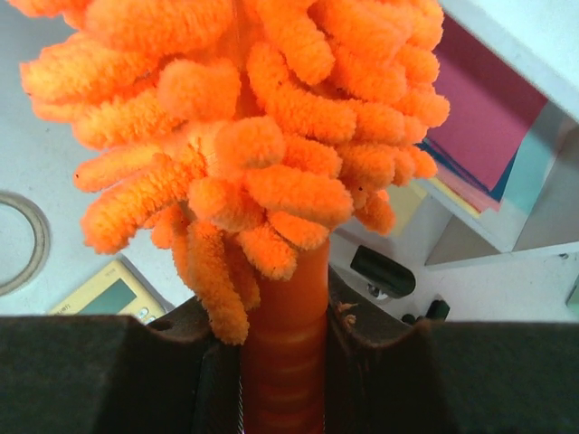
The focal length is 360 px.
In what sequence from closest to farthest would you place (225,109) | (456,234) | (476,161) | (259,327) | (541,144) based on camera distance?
(225,109)
(259,327)
(476,161)
(541,144)
(456,234)

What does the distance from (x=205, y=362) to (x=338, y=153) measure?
0.168 feet

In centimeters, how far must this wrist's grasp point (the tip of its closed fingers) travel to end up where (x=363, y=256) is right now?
20.1

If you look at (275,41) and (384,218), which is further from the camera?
(384,218)

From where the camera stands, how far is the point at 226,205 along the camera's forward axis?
0.211ft

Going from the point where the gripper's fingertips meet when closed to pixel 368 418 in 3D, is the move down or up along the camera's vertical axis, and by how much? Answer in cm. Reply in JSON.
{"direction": "down", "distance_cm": 1.8}

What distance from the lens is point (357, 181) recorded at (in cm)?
7.9

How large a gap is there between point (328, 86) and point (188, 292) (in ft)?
0.994

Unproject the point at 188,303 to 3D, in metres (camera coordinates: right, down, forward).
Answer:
(-0.027, 0.022, 0.098)

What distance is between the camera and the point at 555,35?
0.570 feet

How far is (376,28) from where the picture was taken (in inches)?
2.62

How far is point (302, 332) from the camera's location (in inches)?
3.55

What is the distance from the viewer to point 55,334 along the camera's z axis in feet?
0.109

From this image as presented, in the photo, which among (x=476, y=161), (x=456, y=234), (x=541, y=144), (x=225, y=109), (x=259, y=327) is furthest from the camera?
(x=456, y=234)

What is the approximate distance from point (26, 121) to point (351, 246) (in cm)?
33.4

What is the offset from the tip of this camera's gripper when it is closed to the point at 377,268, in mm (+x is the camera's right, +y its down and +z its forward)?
(85, 28, 185)

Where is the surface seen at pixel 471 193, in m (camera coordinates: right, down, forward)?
(0.148, -0.022, 0.287)

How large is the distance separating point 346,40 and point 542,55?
6.30 inches

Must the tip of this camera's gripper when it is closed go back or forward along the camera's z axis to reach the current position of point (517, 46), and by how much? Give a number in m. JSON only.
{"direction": "forward", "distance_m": 0.023}

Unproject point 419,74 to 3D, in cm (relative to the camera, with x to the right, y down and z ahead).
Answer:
(3.0, -3.4, 8.2)

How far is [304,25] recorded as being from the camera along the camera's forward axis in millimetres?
65

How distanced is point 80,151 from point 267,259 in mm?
350

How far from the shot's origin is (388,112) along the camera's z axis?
0.074m

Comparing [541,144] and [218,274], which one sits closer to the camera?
[218,274]

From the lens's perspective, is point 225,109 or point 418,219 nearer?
point 225,109

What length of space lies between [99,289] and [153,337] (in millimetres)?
307

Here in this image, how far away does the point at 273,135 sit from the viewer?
6.3cm
